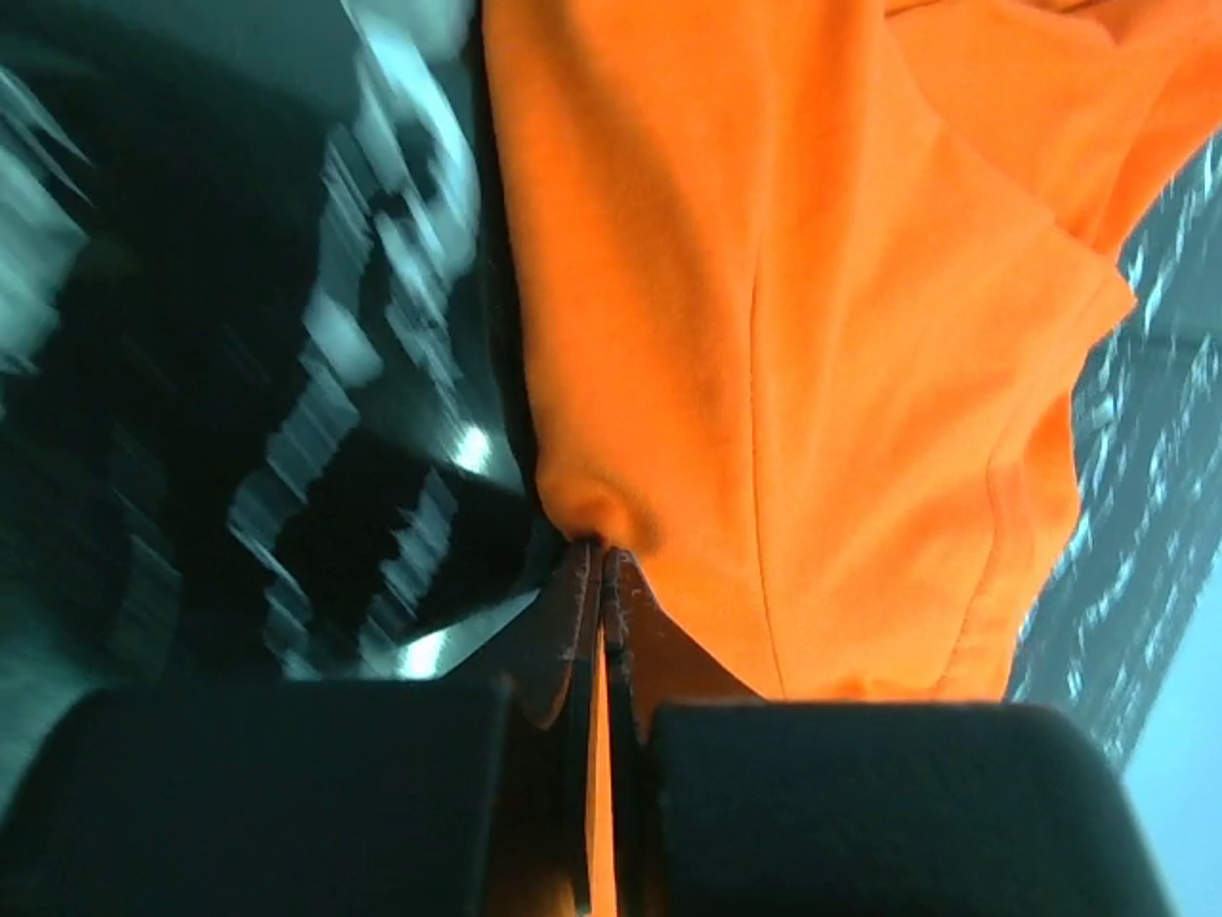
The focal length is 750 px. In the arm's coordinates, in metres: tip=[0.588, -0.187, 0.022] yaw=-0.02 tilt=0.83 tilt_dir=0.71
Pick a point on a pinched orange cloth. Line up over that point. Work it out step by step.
Pinched orange cloth: at (816, 230)
Spot straight below the gripper: (592, 555)
Offset right in the picture ≈ 0.054 m
Offset up in the picture ≈ 0.063 m
Picture right, in the arm's axes = (cos(yaw), sin(yaw)) = (cos(-0.02), sin(-0.02)) = (1.000, -0.020)
Picture up, in the arm's axes = (-sin(yaw), cos(yaw)) = (0.020, 1.000)
Move = offset right × picture right + offset up × picture up = 0.054 × (1.000, -0.020) + 0.063 × (0.020, 1.000) = (0.055, 0.062) m
New position = tip + move = (0.588, -0.187) + (0.055, 0.062) = (0.643, -0.125) m
Length of the move = √(0.055² + 0.062²) = 0.083 m
Lined up already (within 0.02 m)? 0.083 ≥ 0.02, so no
